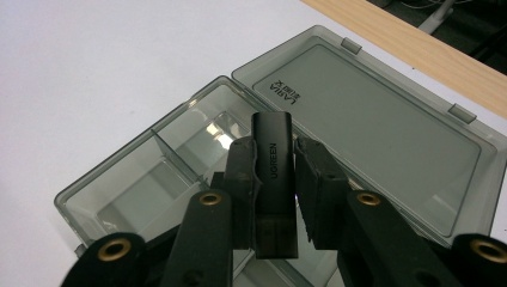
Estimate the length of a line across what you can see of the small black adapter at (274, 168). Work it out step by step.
Real size ≈ 5.0 cm
Edges: (273, 111), (276, 257)
Size in pixels = √((276 − 273)² + (257 − 111)²) = 146 px
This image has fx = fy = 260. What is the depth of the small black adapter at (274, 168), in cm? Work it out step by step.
Depth = focal length × real size / size in pixels = 260 × 5.0 / 146 = 8.9 cm
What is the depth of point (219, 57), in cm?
25.3
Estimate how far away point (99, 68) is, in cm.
23.6
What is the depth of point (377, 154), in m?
0.207
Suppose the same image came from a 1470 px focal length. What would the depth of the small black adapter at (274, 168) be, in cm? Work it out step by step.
Depth = focal length × real size / size in pixels = 1470 × 5.0 / 146 = 50.3 cm
